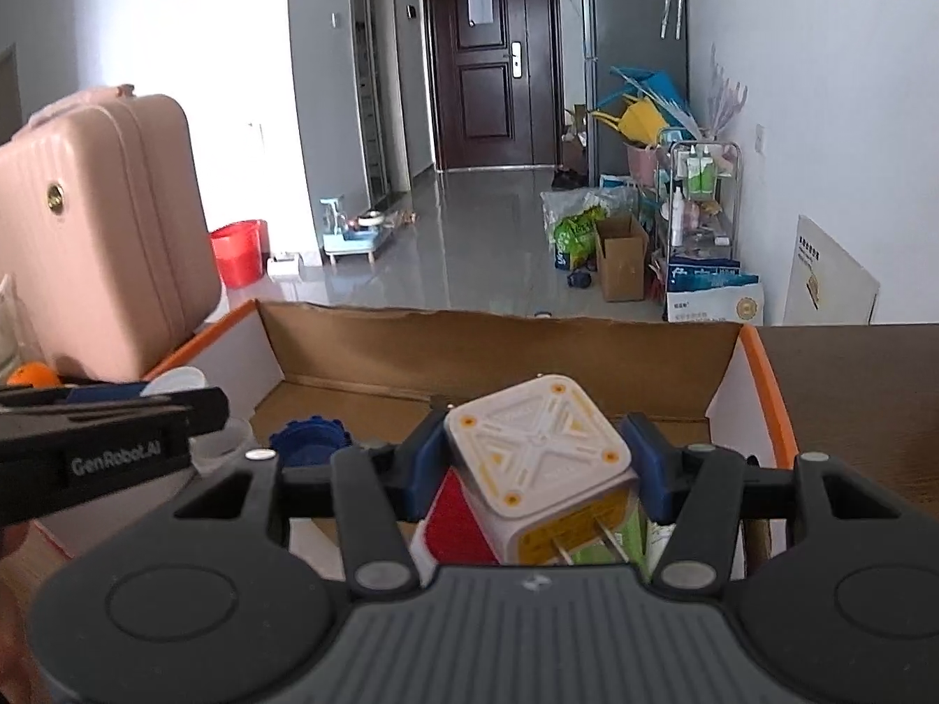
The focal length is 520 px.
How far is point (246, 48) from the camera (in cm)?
210.6
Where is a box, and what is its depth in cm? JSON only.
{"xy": [627, 279], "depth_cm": 205.7}
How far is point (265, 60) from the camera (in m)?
2.141
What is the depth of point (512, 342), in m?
0.299
